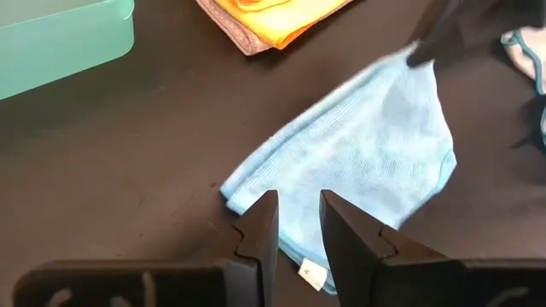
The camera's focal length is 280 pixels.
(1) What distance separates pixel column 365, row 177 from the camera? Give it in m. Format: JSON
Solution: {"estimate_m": 0.253}
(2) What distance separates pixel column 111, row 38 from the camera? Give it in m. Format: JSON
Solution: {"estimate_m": 0.207}
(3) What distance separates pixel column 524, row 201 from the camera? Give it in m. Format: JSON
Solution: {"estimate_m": 0.322}
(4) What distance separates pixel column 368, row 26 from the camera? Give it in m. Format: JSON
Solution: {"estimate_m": 0.323}
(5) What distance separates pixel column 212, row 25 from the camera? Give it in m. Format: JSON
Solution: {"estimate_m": 0.267}
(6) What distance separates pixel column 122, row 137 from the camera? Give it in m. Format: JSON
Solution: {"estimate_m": 0.218}
